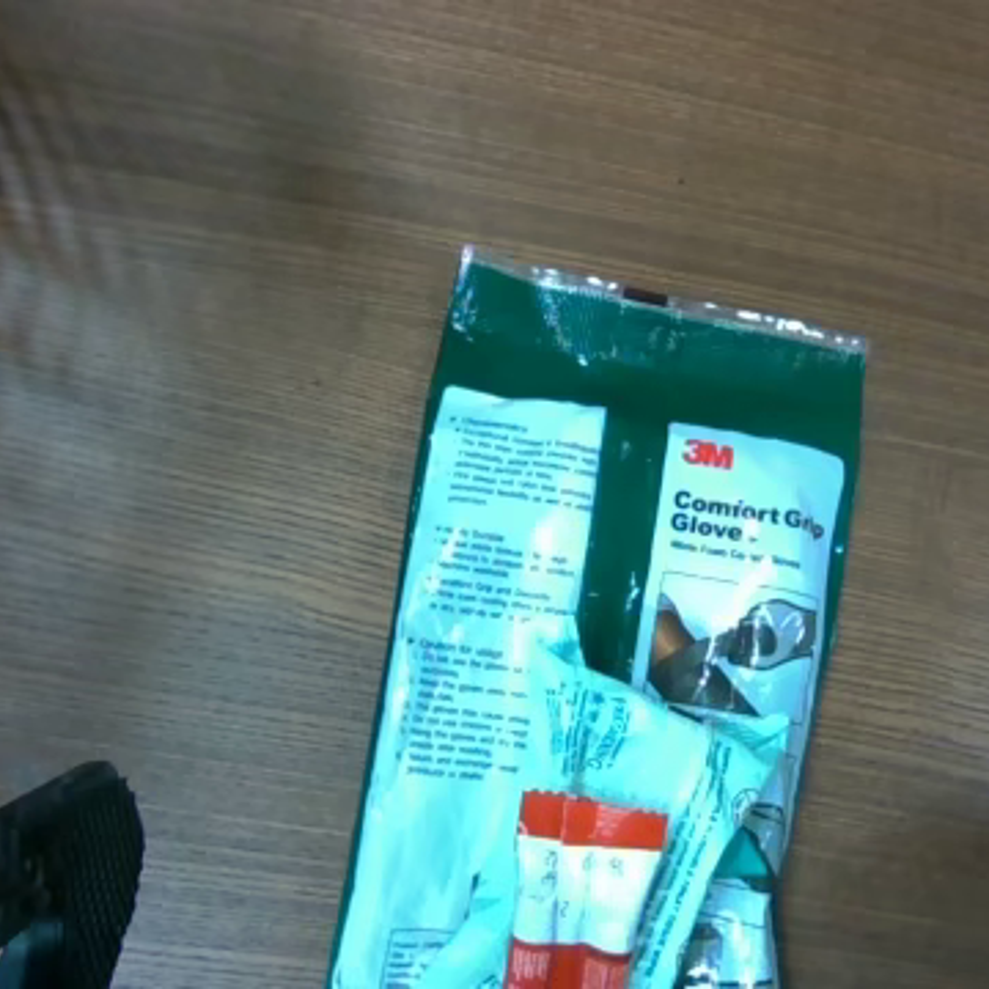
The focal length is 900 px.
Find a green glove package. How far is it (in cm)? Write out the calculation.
Pixel: (622, 572)
Edges: (396, 617), (816, 689)
Span in pixels = √((816 - 396)² + (689 - 617)²) = 426 px
True span ≈ 12.6 cm
Depth = focal length · true span / span in pixels = 900 · 12.6 / 426 = 26.6 cm
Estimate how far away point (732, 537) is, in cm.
27.2
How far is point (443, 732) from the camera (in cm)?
25.2
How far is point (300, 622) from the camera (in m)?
0.265
